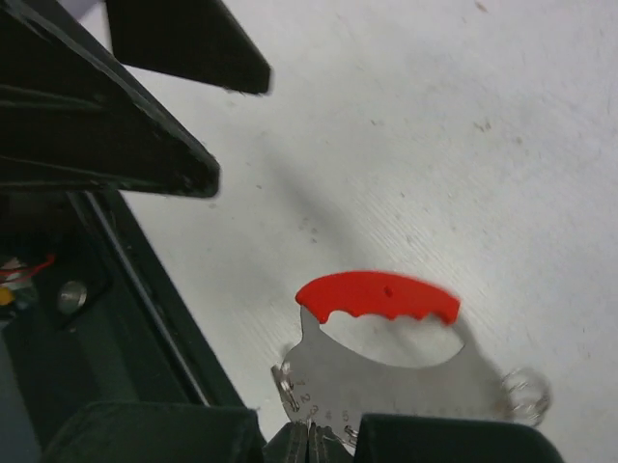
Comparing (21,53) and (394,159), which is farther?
(394,159)

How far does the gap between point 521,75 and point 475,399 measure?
214 mm

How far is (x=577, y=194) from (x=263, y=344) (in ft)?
0.750

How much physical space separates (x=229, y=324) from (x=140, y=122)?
0.217 metres

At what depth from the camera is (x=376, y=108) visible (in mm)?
287

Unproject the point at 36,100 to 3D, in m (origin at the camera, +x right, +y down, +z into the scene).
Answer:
(-0.065, -0.031, 0.090)

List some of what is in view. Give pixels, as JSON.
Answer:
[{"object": "keyring", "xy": [379, 294]}]

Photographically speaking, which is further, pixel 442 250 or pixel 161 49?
pixel 442 250

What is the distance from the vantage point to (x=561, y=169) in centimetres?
23.6

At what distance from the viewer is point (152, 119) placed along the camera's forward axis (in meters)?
0.094

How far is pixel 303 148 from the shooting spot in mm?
300

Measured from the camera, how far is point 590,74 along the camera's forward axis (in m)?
0.243

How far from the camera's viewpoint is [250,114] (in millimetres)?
324

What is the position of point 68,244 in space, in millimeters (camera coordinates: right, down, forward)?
(-222, 13, 350)

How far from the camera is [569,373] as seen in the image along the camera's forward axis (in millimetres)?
212

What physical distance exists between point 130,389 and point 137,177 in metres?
0.258

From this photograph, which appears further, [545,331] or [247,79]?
[545,331]

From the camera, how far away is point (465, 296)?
23.8 cm
